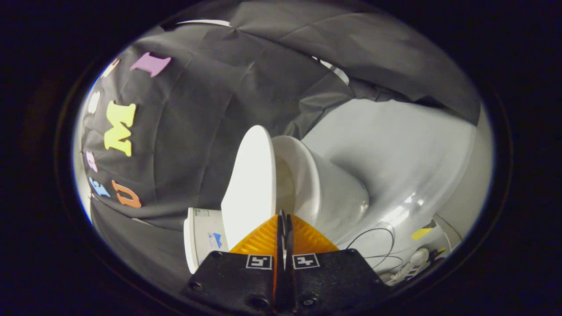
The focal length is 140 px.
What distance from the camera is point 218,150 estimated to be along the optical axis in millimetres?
915

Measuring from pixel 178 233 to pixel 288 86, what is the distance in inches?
71.24

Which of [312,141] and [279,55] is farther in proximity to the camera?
[312,141]

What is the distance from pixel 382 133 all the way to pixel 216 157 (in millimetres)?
1056

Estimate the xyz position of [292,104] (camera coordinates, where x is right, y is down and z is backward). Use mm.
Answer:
(53, -448, -927)

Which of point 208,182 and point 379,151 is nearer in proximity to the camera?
point 379,151

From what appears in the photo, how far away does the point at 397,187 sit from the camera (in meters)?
0.434

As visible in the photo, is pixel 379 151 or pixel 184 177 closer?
pixel 379 151

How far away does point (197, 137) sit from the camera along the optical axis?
2.582 feet

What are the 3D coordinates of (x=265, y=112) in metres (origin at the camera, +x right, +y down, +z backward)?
(-0.132, -0.379, -0.919)

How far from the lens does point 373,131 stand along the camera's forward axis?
627 mm

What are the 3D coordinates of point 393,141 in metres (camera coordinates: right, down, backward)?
(0.509, -0.102, -0.511)

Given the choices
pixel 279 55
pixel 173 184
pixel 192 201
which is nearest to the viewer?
pixel 279 55

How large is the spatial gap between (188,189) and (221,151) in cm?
47.9

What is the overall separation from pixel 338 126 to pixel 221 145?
0.811m

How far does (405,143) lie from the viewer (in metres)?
0.455

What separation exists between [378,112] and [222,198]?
54.94 inches

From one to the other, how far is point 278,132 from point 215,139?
475 mm

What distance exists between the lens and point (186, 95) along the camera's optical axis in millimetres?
602

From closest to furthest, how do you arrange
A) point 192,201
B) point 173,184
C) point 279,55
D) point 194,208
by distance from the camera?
point 194,208 → point 279,55 → point 173,184 → point 192,201

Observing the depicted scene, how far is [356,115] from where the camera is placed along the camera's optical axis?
765 millimetres

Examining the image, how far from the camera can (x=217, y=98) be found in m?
0.730

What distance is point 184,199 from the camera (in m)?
0.935
